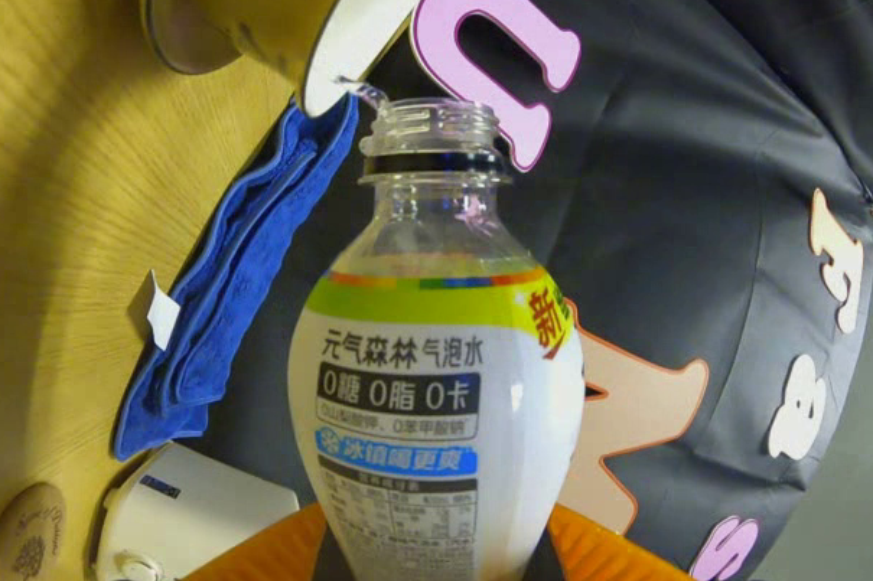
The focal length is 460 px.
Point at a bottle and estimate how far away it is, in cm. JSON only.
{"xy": [433, 348], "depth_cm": 7.1}
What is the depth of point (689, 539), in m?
0.637
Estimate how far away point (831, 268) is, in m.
0.777
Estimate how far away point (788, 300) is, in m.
0.720
